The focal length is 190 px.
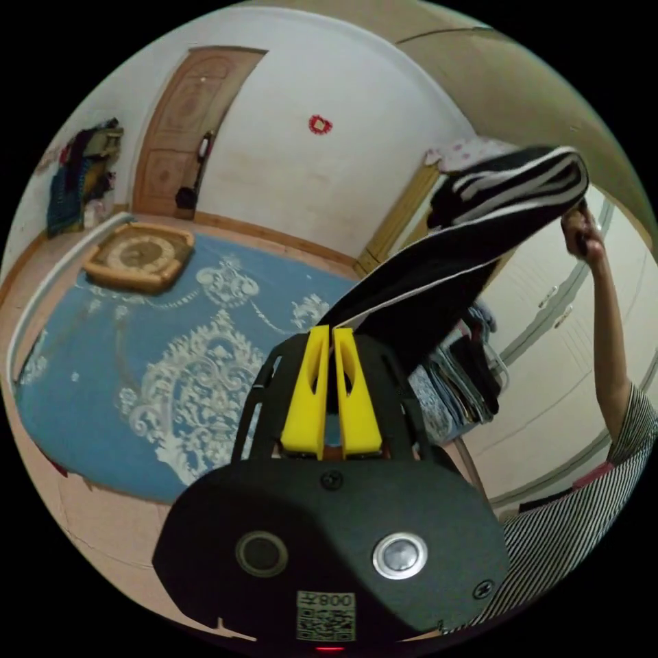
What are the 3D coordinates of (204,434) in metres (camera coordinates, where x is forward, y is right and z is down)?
(0.311, -0.260, 0.202)

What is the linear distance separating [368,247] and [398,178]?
1.132 m

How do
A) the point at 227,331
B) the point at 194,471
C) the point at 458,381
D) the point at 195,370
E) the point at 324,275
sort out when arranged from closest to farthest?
1. the point at 194,471
2. the point at 195,370
3. the point at 227,331
4. the point at 458,381
5. the point at 324,275

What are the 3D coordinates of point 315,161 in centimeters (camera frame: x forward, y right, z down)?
(169.1, -19.0, -200.7)

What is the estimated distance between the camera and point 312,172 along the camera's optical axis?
5.855ft

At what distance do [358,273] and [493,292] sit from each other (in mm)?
1946

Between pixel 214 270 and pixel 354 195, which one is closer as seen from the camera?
pixel 214 270

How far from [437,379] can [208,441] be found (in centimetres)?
92.5

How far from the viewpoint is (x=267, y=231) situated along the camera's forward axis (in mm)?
2202

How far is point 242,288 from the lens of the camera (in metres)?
0.653

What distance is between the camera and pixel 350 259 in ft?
9.484

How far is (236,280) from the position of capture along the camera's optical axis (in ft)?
2.169

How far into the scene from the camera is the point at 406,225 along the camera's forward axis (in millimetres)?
2172

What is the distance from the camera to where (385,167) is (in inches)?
74.26

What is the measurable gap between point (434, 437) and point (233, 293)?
35.76 inches

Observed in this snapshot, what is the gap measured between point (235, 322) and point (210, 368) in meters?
0.178

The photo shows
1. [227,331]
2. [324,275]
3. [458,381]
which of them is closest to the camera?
[227,331]

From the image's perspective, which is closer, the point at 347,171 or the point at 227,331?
the point at 227,331

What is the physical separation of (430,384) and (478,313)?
714mm

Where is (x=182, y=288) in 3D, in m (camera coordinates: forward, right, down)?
(0.509, -0.490, -0.153)

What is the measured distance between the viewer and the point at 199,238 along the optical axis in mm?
704

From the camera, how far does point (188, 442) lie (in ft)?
0.919

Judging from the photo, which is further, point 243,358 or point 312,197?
point 312,197
